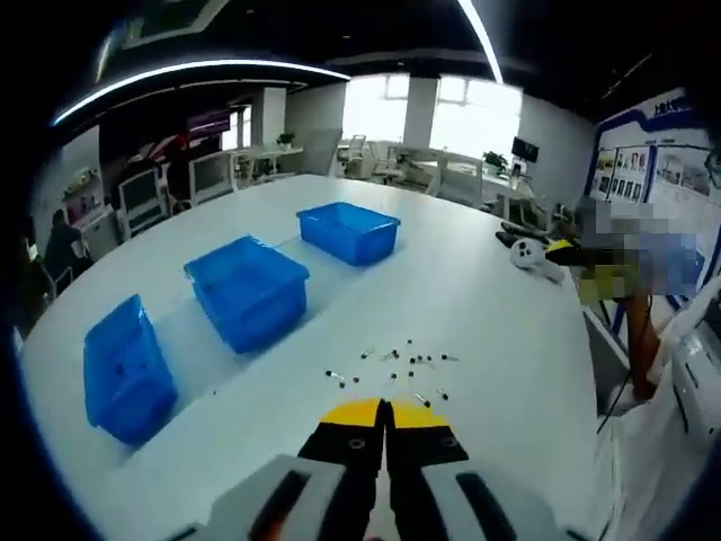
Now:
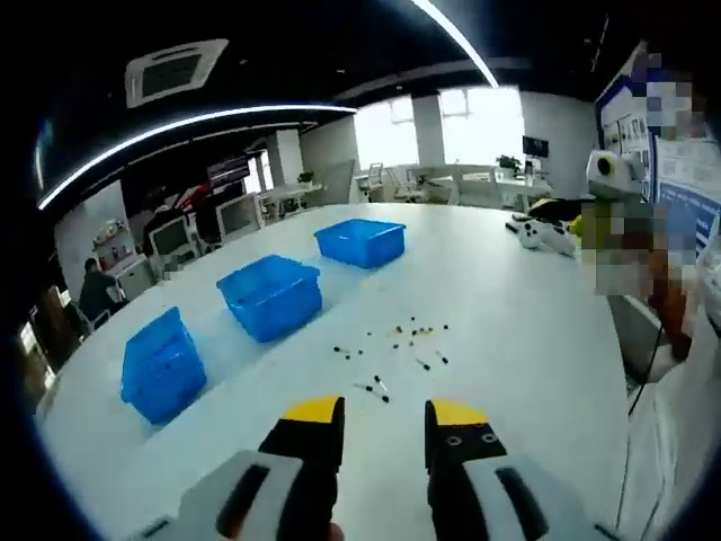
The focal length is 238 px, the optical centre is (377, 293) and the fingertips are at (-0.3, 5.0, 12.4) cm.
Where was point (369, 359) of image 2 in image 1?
[366, 390]
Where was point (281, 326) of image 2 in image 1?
[260, 335]
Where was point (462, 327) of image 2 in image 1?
[459, 357]
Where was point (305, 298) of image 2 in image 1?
[290, 303]
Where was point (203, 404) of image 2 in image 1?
[177, 427]
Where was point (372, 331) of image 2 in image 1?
[367, 354]
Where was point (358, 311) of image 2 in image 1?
[348, 322]
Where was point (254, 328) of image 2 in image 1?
[229, 335]
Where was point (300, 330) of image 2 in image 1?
[282, 341]
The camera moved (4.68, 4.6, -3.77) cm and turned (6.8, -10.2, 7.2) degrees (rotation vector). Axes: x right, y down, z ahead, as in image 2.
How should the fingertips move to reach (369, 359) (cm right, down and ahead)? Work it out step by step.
Match in image 1: (366, 390)
Lens distortion: small
With the camera's turn undone = (366, 390) rotated by (-6.8, 10.2, -7.2) degrees = (424, 424)
Shift in y = 424 − 359 = 65 px
Pixels from centre = 424 − 293 = 131 px
Depth = (focal length × move down − pixels from centre × move ahead) / shift = (238 × 4.6 − 131 × (-3.77)) / 65 = (1094.8 − (-493.87)) / 65 = 1588.67 / 65 = 24.4 cm
Right of the camera ≈ -0.9 cm
Down from the camera ≈ 7.0 cm
Offset = (right, down, depth) − fingertips = (-0.9, 7.0, 24.4) − (-0.3, 5.0, 12.4) = (-0.6, 2.0, 12.0) cm
Between the fingers? no
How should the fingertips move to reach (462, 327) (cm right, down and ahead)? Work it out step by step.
Match in image 1: (459, 357)
Lens distortion: small
With the camera's turn undone = (459, 357) rotated by (-6.8, 10.2, -7.2) degrees = (525, 380)
Shift in x = 525 − 462 = 63 px
Pixels from centre = 525 − 377 = 148 px
Depth = (focal length × move right − pixels from centre × move ahead) / shift = (238 × 4.68 − 148 × (-3.77)) / 63 = (1113.84 − (-557.96)) / 63 = 1671.8 / 63 = 26.5 cm
Right of the camera ≈ 10.0 cm
Down from the camera ≈ 4.0 cm
Offset = (right, down, depth) − fingertips = (10.0, 4.0, 26.5) − (-0.3, 5.0, 12.4) = (10.3, -1.0, 14.1) cm
Between the fingers? no
